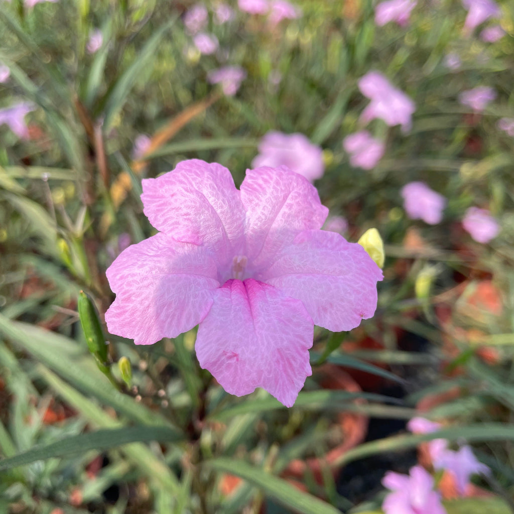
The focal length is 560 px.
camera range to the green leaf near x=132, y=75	18 centimeters
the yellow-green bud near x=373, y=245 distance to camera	13 centimeters
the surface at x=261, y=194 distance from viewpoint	12 centimeters
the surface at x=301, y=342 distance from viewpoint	10 centimeters
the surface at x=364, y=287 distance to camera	11 centimeters
